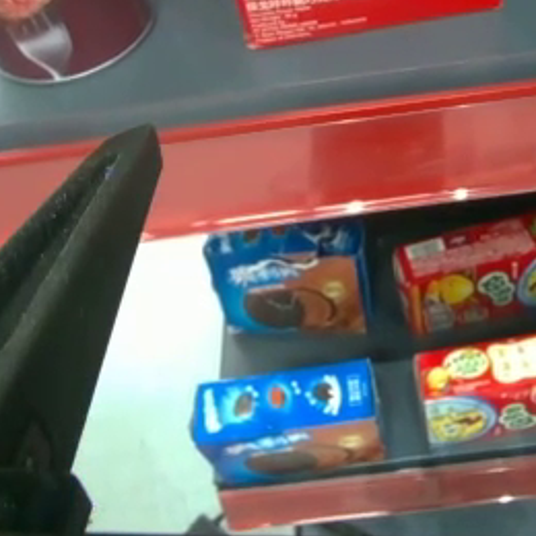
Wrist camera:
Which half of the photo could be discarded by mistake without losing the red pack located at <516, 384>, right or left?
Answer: left
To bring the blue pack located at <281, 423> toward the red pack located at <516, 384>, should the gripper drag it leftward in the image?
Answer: no
